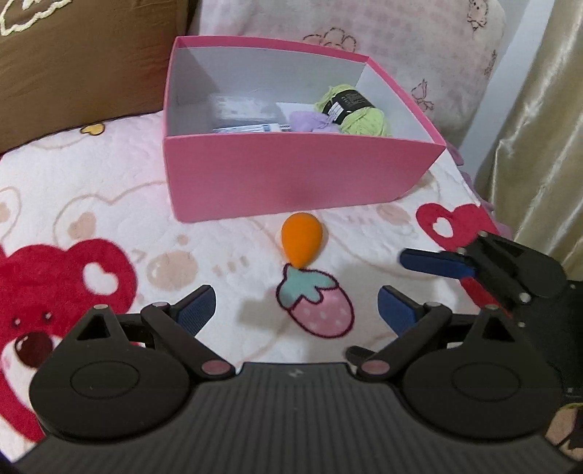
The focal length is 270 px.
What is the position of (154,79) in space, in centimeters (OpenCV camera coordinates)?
(-17.7, -18.4, 27.5)

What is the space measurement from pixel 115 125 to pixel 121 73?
0.073m

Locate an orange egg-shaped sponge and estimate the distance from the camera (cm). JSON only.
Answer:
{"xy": [302, 244], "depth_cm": 24.3}

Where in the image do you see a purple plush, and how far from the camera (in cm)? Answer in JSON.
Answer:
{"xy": [309, 122], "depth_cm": 29.7}

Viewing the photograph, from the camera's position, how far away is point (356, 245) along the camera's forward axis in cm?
28.9

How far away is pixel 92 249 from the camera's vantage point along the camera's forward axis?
205 mm

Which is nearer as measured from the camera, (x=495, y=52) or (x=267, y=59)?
(x=267, y=59)

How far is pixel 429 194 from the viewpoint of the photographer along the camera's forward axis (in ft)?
1.203

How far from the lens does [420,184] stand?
1.222 ft

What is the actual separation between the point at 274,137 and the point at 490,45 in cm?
57.0

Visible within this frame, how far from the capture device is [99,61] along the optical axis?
0.695ft

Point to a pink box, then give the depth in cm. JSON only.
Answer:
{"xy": [291, 182], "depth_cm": 24.4}

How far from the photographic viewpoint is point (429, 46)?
14.13 inches

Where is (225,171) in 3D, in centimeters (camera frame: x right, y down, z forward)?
(-5.4, -4.2, 20.5)

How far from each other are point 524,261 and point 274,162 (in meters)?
0.206

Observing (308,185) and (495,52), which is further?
(495,52)

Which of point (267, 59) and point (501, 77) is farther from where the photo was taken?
point (501, 77)

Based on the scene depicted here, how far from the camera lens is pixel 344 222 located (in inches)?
11.90

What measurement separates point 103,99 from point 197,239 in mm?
230

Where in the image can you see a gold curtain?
(539,128)

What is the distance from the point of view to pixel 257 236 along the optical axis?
0.870ft
